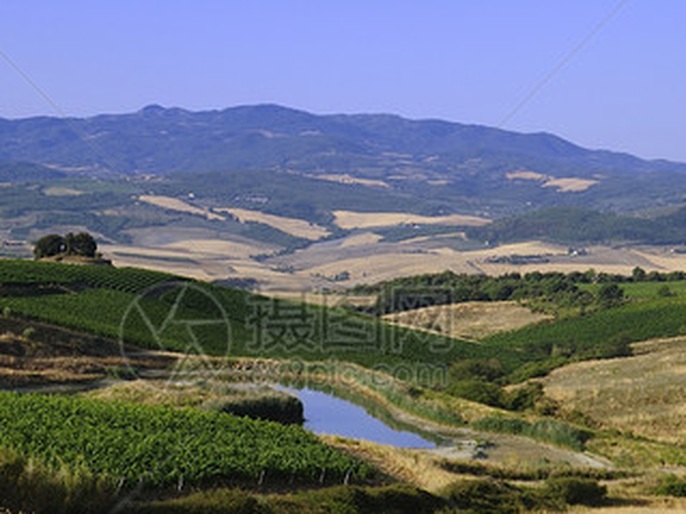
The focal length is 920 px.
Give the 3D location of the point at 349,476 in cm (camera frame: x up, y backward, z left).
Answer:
(-749, -3074, -19)

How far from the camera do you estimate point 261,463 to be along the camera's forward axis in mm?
29484

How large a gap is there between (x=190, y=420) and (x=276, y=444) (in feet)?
12.7

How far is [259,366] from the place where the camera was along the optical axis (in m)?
62.9

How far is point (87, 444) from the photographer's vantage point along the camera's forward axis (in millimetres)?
26849

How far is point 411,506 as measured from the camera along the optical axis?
1033 inches

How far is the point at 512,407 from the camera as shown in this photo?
191 ft

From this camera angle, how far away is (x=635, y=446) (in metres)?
45.4

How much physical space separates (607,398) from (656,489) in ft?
89.0

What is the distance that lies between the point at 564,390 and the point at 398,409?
49.5 ft

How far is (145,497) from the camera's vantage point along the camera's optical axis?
22.4 metres

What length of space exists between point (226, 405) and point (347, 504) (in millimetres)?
19640

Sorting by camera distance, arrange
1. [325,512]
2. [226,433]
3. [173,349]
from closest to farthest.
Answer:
[325,512] < [226,433] < [173,349]

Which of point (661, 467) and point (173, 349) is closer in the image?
point (661, 467)

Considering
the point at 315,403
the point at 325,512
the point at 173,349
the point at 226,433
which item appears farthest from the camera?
the point at 173,349

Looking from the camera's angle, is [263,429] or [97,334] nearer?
[263,429]

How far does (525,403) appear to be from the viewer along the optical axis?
59309mm

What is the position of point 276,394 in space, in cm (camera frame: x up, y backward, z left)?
(-737, -4808, 356)

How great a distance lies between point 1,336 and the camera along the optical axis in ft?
180

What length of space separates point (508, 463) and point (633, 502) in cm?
859

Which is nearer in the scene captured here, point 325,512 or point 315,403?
point 325,512

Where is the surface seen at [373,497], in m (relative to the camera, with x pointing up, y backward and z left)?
(-6.89, -25.77, -0.83)

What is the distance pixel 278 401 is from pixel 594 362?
121 ft
